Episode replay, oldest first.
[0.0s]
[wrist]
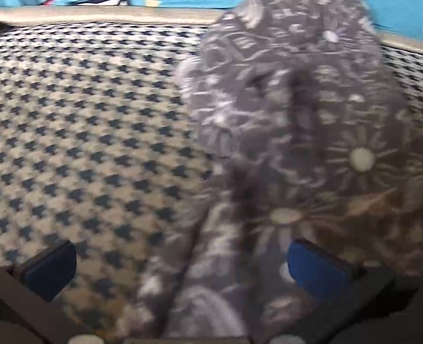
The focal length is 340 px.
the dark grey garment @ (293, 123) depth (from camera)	8.4 inches
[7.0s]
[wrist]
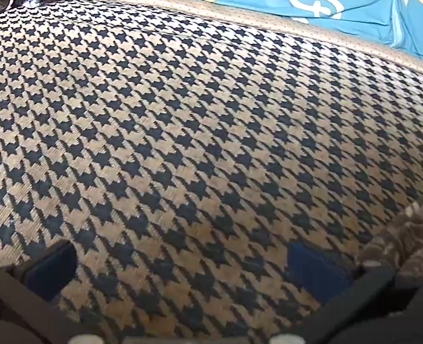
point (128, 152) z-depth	9.5 inches
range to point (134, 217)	7.9 inches
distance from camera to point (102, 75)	12.3 inches
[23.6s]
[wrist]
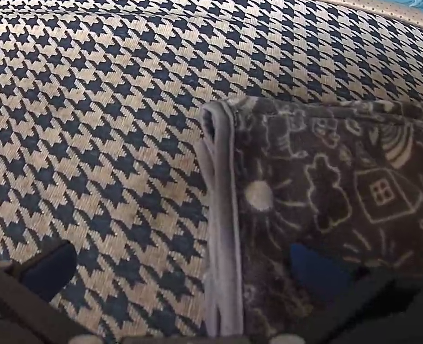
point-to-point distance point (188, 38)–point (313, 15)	5.5 inches
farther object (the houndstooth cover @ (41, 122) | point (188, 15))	Point (188, 15)
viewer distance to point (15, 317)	2.5 inches
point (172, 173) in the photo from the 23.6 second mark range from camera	8.0 inches
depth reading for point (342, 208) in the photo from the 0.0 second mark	7.4 inches
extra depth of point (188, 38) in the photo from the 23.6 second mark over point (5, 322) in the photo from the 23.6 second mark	8.6 inches
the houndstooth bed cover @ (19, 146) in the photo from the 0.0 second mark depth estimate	10.9 inches
